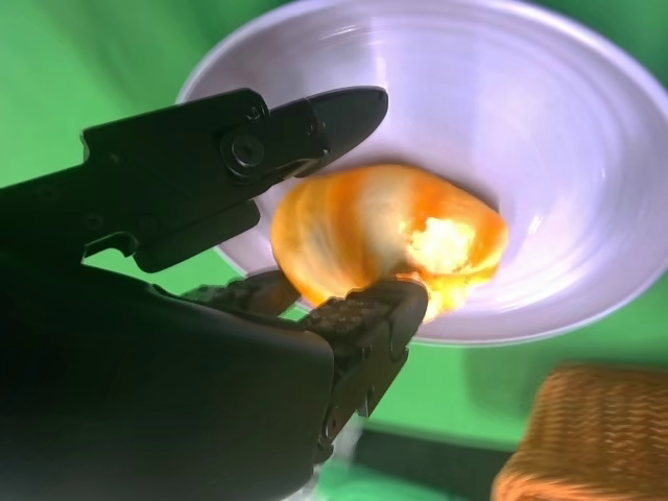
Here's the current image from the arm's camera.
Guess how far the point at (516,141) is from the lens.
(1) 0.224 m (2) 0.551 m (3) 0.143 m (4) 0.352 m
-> (3)
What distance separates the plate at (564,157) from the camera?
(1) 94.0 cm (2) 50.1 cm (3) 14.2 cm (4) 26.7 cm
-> (3)
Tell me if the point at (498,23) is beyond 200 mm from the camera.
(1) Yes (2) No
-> (2)
